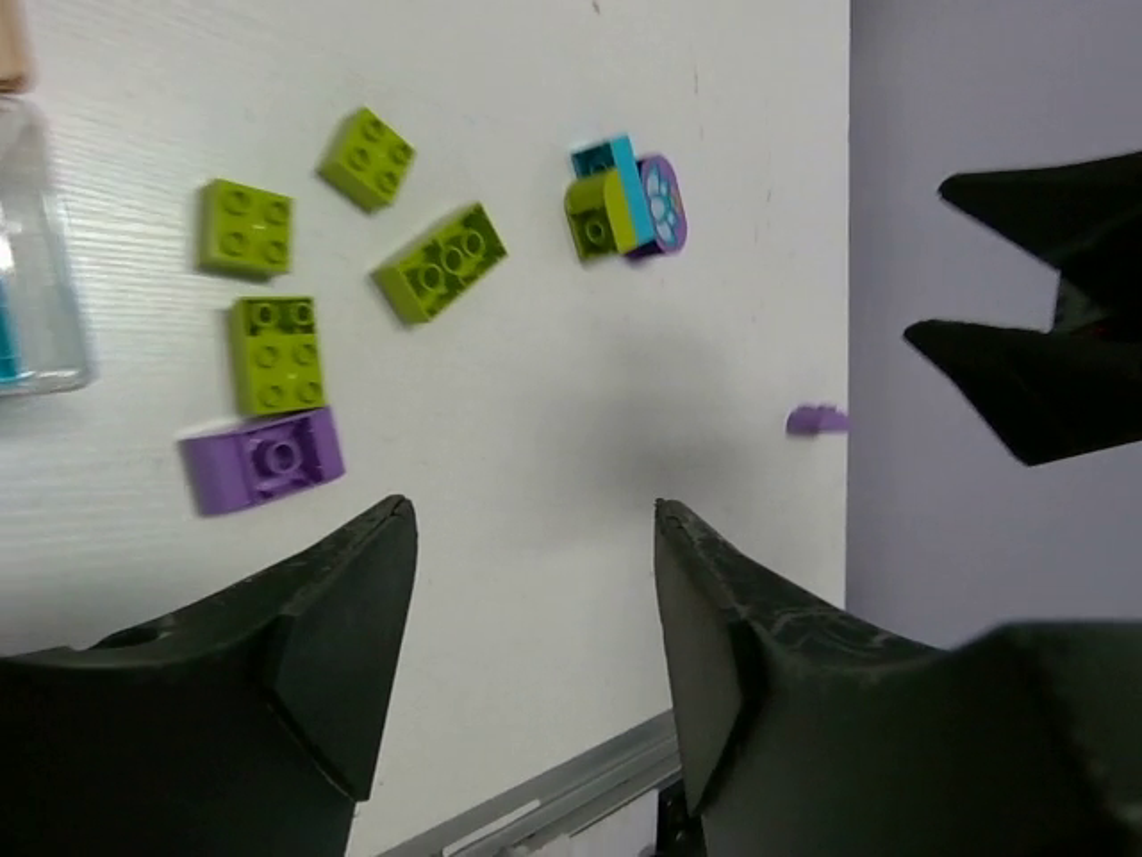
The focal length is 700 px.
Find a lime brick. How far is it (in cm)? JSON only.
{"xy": [275, 356], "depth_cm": 28.6}
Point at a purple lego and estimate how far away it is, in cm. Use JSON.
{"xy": [252, 465], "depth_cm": 28.3}
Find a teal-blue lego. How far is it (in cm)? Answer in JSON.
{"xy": [612, 152], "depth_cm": 41.2}
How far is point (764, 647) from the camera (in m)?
0.072
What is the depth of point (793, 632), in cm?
7.7
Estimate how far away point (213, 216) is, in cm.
26.9
